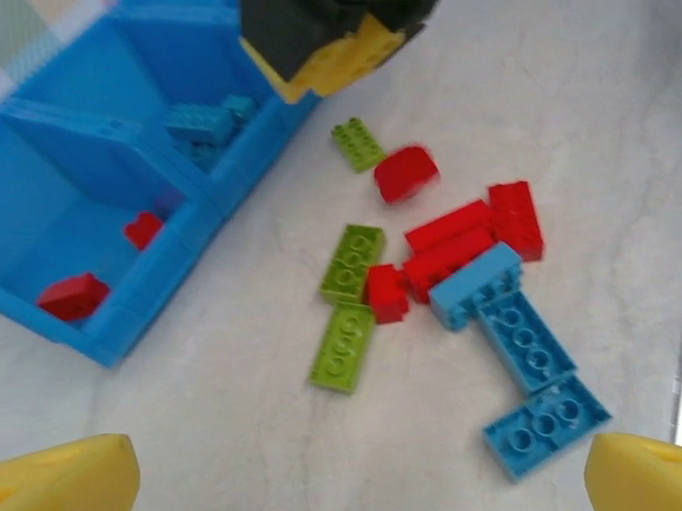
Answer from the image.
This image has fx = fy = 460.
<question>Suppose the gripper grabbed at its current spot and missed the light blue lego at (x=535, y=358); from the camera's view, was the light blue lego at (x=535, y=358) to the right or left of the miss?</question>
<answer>right</answer>
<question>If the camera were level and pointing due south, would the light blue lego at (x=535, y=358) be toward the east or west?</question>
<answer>west</answer>
